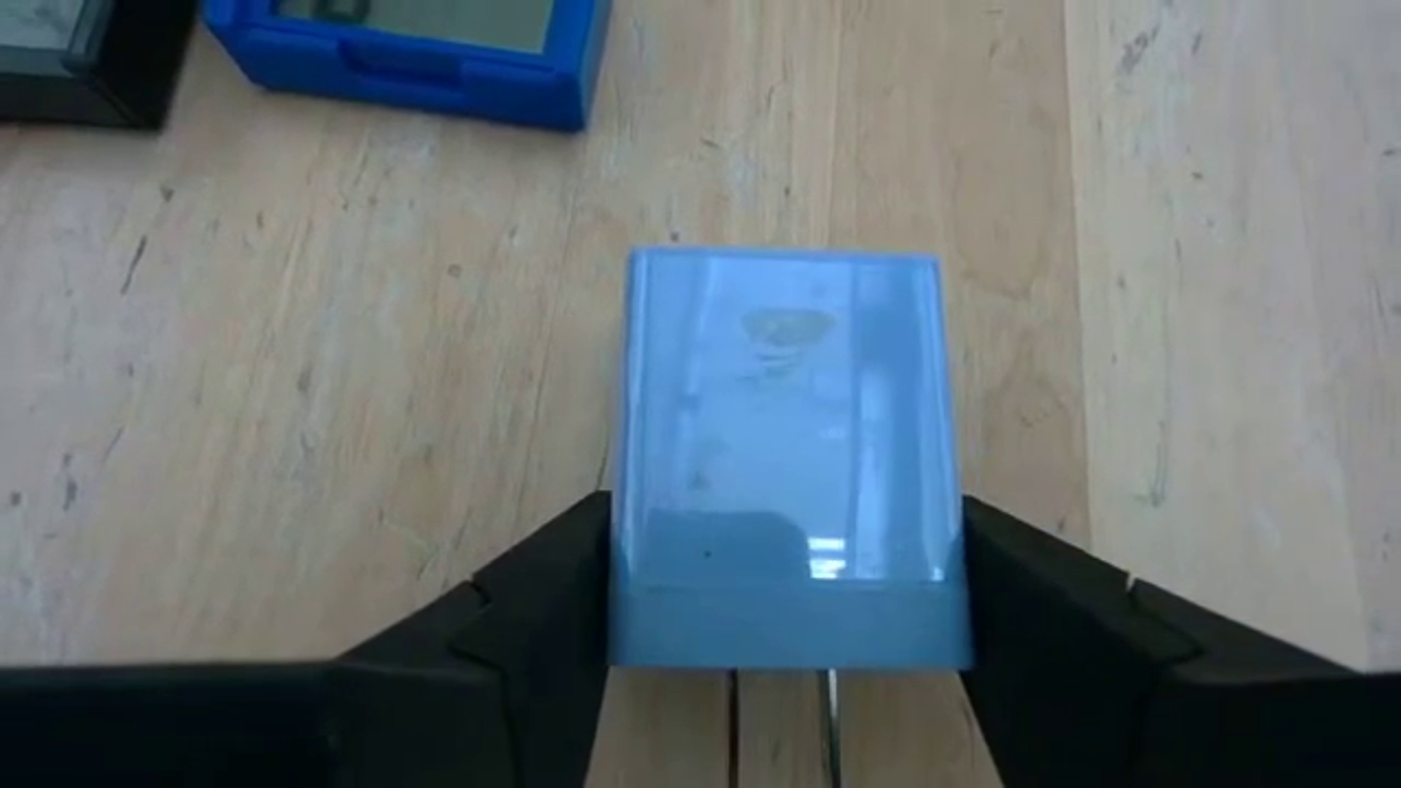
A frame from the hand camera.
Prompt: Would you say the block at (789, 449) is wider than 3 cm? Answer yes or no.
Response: Yes

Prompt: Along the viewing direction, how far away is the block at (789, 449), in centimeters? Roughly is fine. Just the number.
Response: 9

